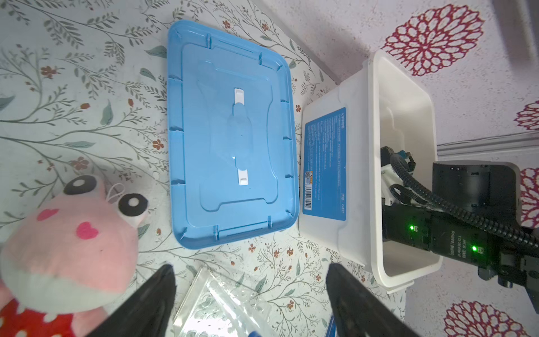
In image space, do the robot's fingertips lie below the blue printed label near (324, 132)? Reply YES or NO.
YES.
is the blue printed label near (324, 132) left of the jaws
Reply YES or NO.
NO.
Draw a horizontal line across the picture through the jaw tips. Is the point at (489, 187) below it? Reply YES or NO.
NO.
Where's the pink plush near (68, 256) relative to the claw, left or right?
left
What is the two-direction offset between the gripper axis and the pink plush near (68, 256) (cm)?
15.4 to the left, then 4.7 down
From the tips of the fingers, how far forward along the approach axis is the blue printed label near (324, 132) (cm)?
28.8
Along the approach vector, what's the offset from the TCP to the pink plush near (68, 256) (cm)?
5.0
